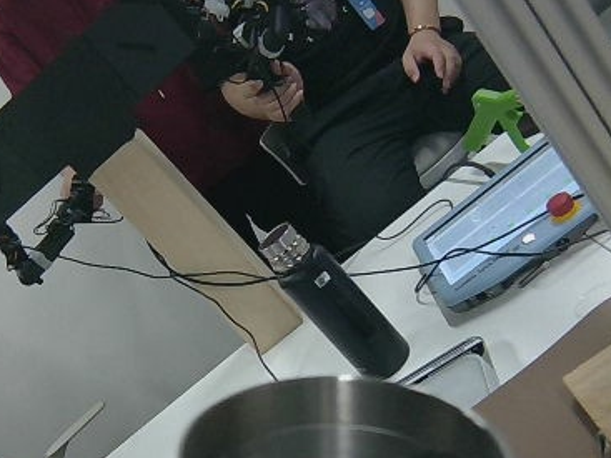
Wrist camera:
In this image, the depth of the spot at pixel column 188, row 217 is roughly 116.9 cm.
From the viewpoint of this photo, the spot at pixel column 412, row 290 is 107.7 cm away.
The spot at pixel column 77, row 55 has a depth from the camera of 108.1 cm.
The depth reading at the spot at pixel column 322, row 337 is 115.7 cm.
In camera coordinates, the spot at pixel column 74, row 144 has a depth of 111.5 cm.
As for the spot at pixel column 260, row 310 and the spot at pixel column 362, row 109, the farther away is the spot at pixel column 362, row 109.
